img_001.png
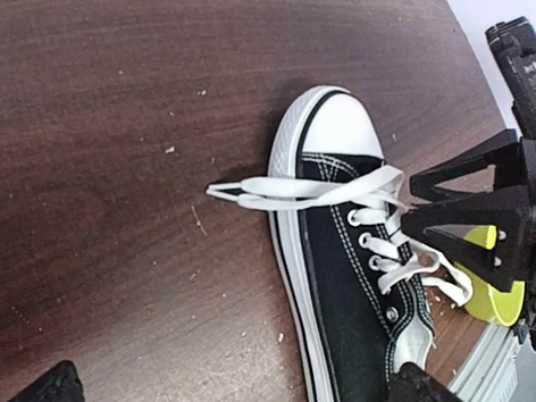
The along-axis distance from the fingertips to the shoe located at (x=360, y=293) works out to 10.9 cm.
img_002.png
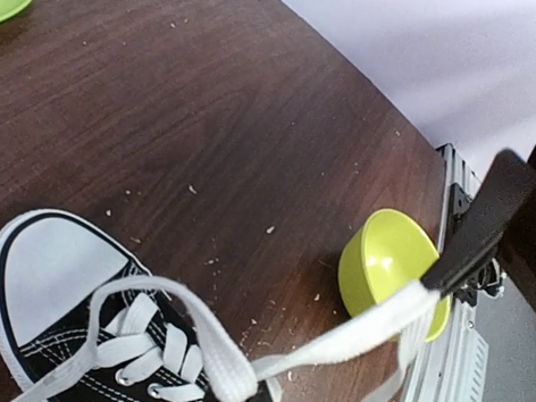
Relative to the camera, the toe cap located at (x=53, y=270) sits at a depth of 16.3 cm.
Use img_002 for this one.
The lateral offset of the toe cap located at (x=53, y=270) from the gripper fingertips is 8.5 cm left.
